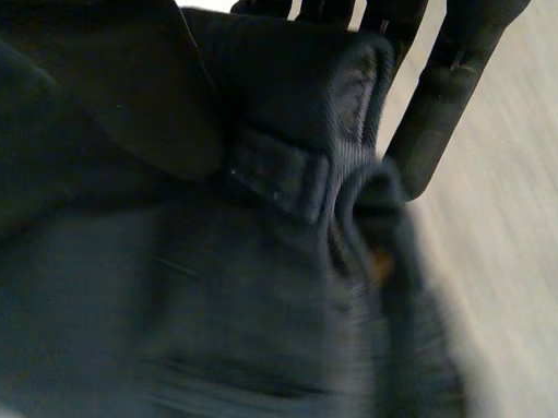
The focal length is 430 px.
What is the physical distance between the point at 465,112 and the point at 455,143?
0.133ft

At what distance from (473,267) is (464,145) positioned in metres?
0.160

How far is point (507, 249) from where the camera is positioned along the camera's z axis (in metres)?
0.550

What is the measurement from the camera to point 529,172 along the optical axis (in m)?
0.530

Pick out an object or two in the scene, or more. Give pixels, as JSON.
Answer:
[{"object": "garment", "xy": [197, 367]}]

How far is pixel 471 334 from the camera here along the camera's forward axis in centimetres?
58.0

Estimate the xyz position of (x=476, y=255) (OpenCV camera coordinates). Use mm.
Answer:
(257, 61, 566)

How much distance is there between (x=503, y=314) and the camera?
56.0 centimetres

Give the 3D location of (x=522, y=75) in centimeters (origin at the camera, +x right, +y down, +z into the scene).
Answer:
(29.8, -16.3, 52.1)

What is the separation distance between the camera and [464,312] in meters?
0.580

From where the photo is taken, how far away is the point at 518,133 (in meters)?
0.530

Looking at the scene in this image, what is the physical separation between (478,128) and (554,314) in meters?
0.247

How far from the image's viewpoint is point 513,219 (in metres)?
0.543

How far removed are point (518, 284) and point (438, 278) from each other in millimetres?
95

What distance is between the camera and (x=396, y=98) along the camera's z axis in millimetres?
587
